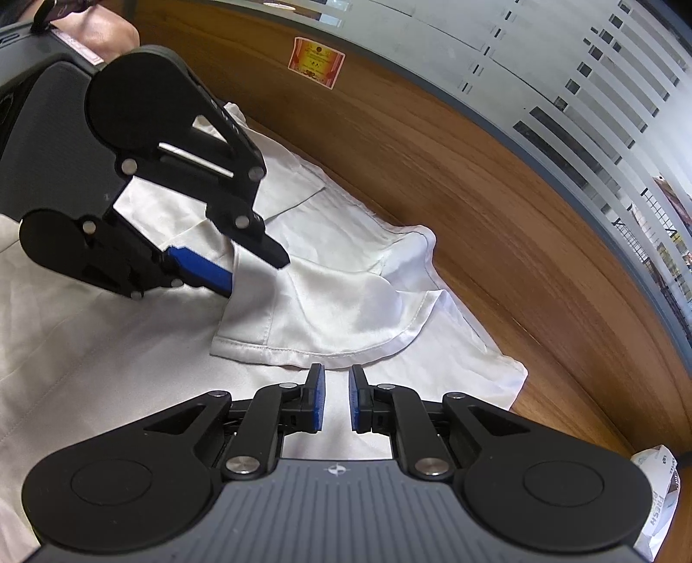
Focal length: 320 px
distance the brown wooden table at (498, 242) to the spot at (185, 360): 0.275 metres.
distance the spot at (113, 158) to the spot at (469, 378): 0.268 metres.
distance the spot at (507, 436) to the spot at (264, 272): 0.172 metres.
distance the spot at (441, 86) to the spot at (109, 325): 0.311 metres.
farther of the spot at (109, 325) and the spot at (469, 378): The spot at (469, 378).
